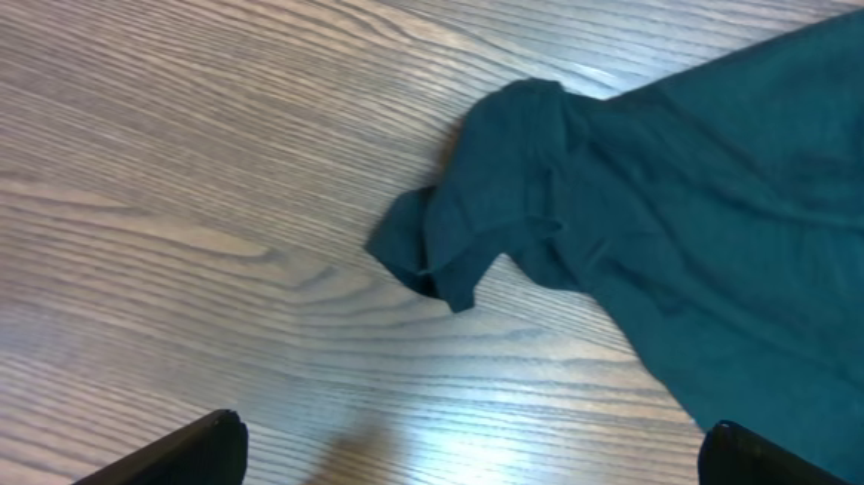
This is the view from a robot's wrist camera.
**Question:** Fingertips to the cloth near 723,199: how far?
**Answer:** 26.8 cm

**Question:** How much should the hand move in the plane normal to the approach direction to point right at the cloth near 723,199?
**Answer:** right 15.4 cm; down 2.1 cm

